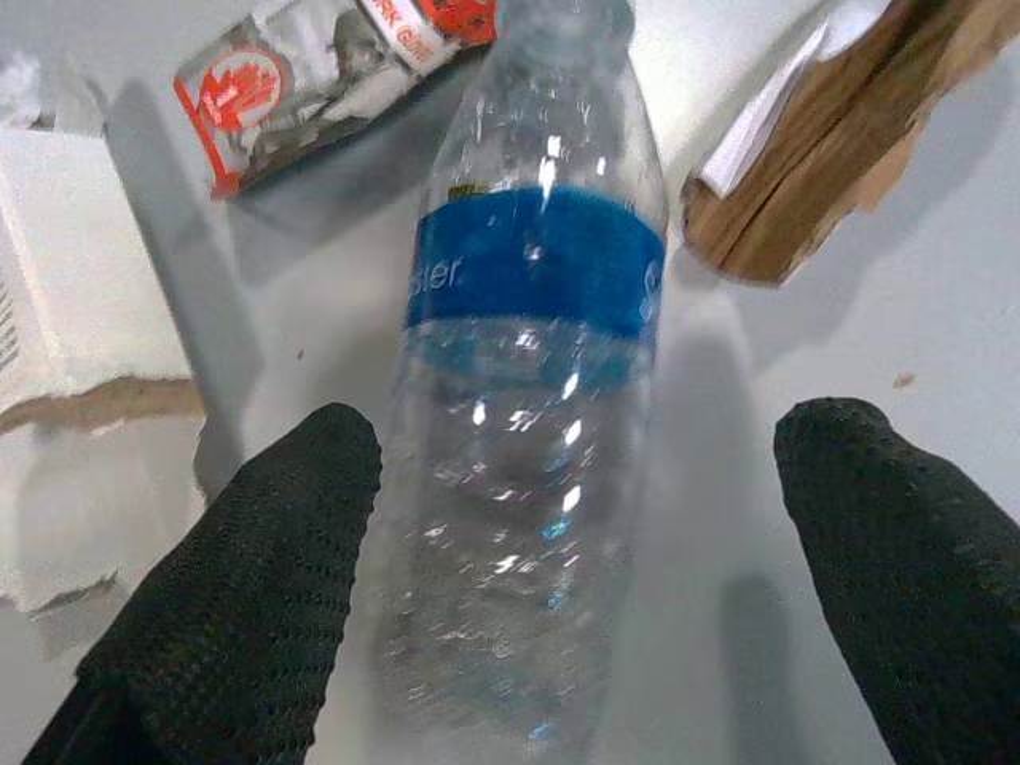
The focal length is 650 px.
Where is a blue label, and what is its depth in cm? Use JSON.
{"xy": [568, 255], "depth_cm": 11.8}
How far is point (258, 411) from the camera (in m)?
0.170
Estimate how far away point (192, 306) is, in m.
0.180
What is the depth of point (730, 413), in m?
0.142
